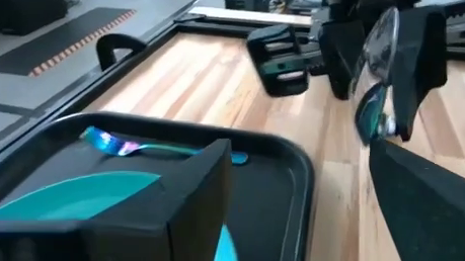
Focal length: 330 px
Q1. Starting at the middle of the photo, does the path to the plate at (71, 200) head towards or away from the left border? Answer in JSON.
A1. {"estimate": "towards"}

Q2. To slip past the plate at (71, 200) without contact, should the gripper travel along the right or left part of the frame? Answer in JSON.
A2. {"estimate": "right"}

